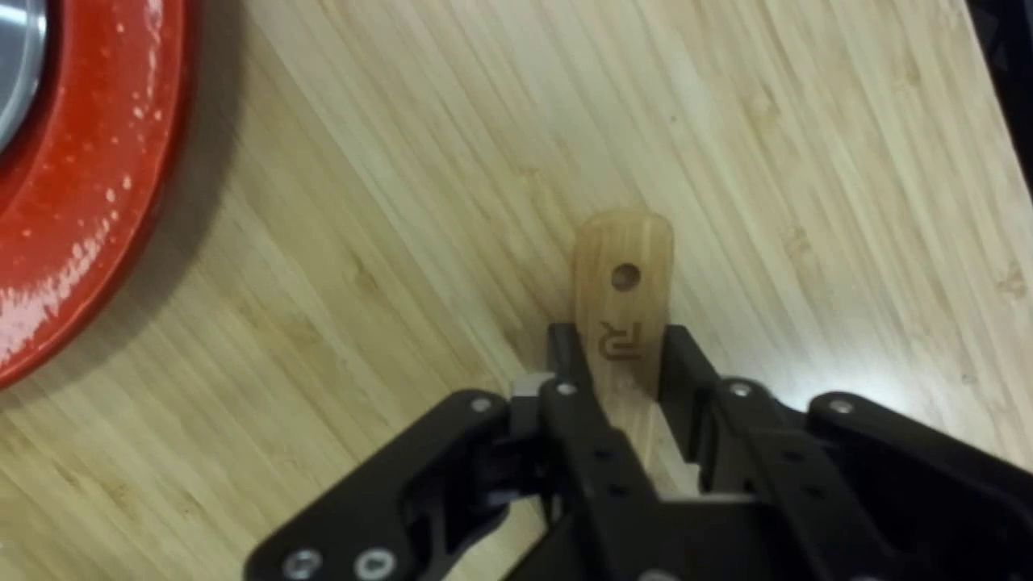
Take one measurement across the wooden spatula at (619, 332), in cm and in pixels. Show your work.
Actual size ≈ 2.3 cm
Opposite edges: (578, 329), (662, 337)
Size in pixels = √((662 − 578)² + (337 − 329)²) = 84 px
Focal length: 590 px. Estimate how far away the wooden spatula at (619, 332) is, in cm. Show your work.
Distance from the camera = focal length × actual size / size in pixels = 590 × 2.3 / 84 = 16.2 cm
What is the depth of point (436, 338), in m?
0.178
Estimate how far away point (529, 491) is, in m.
0.124
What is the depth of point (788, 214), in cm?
16.8
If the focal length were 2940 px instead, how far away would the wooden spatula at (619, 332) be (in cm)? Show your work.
Distance from the camera = focal length × actual size / size in pixels = 2940 × 2.3 / 84 = 80.5 cm
